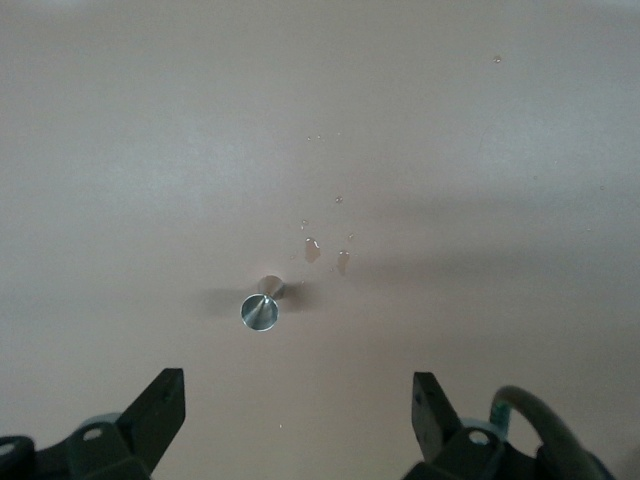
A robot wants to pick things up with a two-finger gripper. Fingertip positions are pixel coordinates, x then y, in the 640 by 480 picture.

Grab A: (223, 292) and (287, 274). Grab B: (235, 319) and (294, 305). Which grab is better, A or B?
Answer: B

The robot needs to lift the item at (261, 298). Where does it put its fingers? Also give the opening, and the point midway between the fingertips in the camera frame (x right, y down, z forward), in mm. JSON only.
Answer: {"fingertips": [[238, 295], [285, 317]], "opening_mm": 68, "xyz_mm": [-82, 83, 520]}

